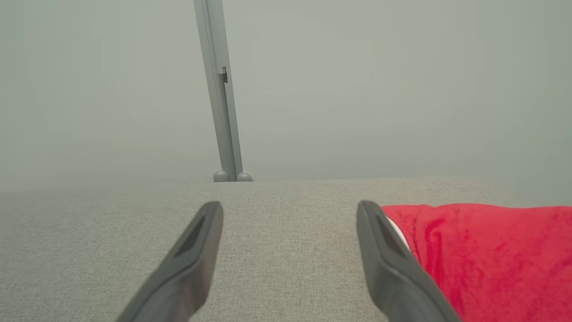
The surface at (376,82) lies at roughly 74.5 cm from the camera.
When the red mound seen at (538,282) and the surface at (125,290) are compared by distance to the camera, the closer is the red mound seen at (538,282).
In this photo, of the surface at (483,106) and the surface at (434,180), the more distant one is the surface at (483,106).
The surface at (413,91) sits 74.7 cm from the camera.
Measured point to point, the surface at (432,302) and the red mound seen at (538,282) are 23.5 cm apart.
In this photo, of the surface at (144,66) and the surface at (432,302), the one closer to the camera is the surface at (432,302).
